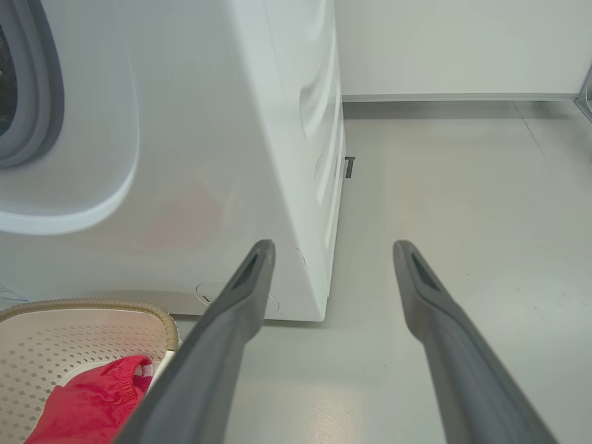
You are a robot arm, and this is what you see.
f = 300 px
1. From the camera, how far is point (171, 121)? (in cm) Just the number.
22.1
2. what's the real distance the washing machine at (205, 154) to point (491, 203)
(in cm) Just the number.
55.8
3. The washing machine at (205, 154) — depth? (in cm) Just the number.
23.8
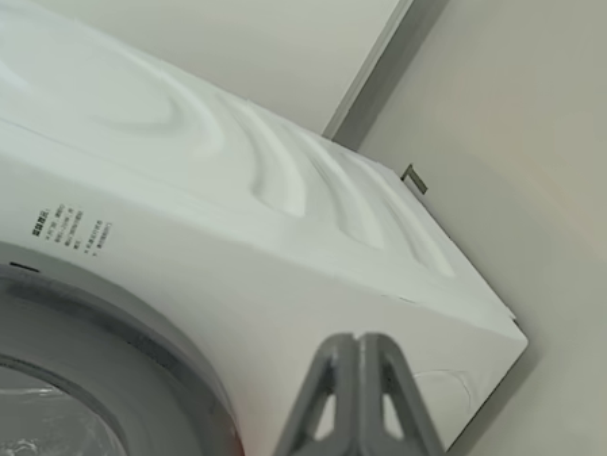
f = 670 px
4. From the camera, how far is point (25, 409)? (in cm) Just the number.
55.0
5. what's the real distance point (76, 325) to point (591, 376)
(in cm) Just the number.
44.8
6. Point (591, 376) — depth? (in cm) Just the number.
59.3
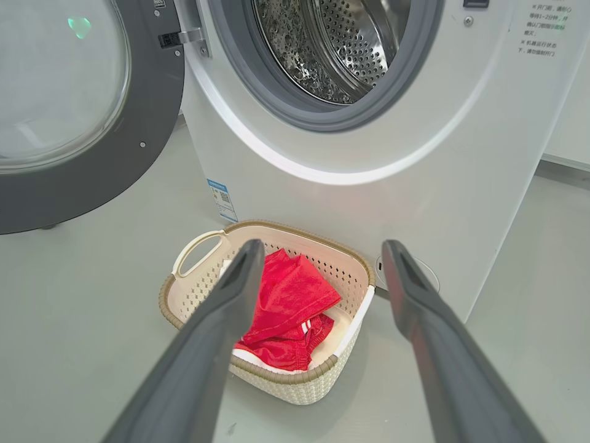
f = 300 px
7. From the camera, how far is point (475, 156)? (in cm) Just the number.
32.3
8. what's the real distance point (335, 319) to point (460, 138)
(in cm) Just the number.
33.9
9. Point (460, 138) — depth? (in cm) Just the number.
32.3
